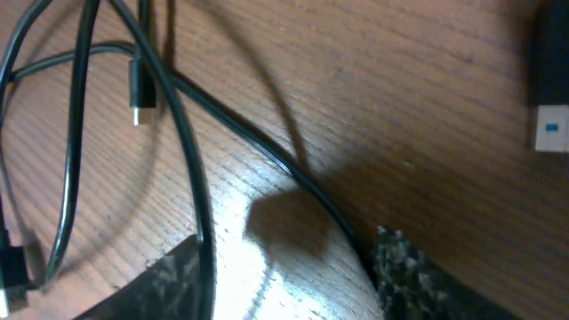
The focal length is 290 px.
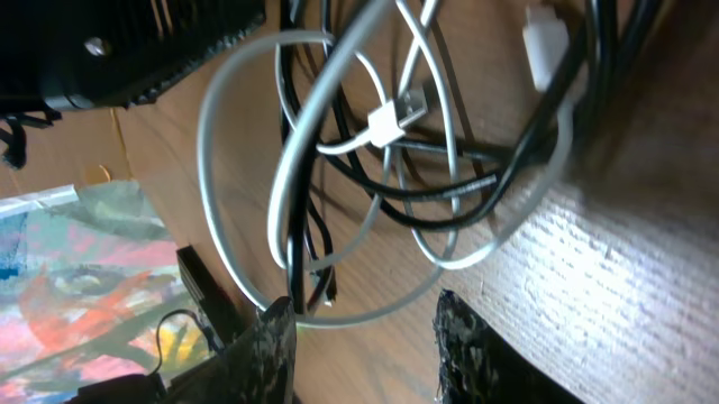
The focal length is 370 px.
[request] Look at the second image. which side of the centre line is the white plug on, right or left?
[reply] right
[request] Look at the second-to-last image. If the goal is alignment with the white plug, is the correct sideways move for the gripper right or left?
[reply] right
